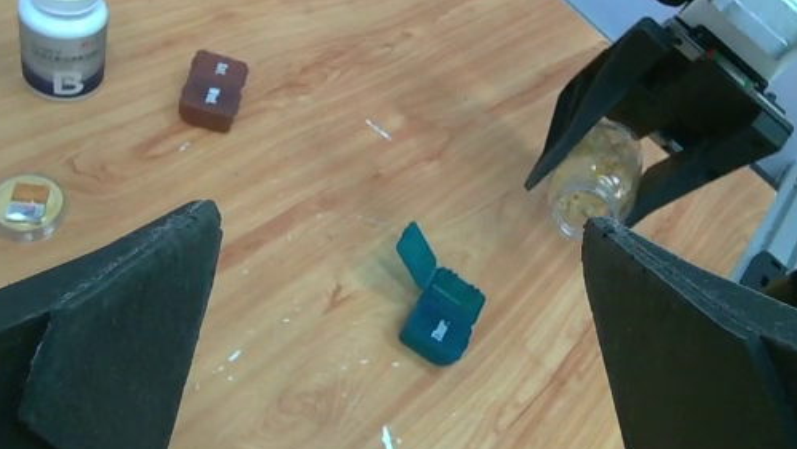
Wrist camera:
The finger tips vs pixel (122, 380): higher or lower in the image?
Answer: Higher
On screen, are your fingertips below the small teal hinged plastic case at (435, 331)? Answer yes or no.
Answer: No
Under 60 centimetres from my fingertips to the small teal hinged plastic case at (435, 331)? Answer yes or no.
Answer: Yes
